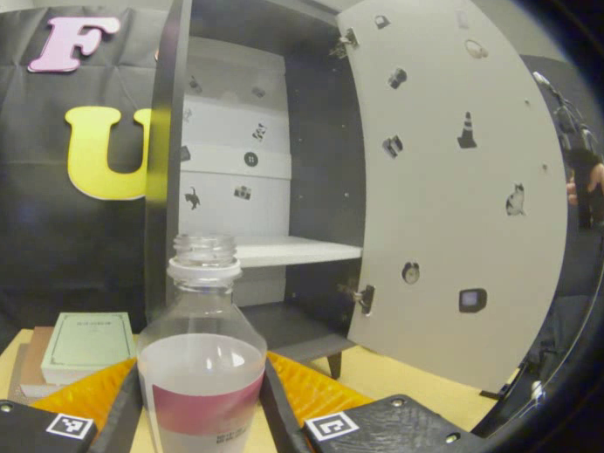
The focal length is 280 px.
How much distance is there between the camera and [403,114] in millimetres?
446

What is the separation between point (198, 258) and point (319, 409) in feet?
0.29

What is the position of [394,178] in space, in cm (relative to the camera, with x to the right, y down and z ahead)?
(17.2, -9.3, 48.2)

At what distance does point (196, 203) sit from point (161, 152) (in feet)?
0.90

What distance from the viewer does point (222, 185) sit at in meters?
0.64

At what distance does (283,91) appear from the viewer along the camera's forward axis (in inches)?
29.59

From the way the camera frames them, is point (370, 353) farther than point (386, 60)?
Yes

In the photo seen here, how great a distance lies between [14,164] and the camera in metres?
0.42

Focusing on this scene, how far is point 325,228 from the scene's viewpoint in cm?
64.3

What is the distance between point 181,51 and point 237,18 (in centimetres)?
34.5

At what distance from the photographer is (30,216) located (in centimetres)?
46.0

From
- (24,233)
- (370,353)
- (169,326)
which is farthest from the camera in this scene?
(370,353)

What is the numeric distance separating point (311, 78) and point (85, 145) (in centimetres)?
65.6

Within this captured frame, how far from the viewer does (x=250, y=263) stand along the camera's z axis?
1.256ft

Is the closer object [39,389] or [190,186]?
[39,389]

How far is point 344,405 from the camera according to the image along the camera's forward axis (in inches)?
3.78

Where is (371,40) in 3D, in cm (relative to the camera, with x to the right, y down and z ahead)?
(19.6, -43.0, 46.3)

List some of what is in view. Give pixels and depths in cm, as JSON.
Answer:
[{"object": "bottle", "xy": [201, 373], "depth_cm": 9.3}]
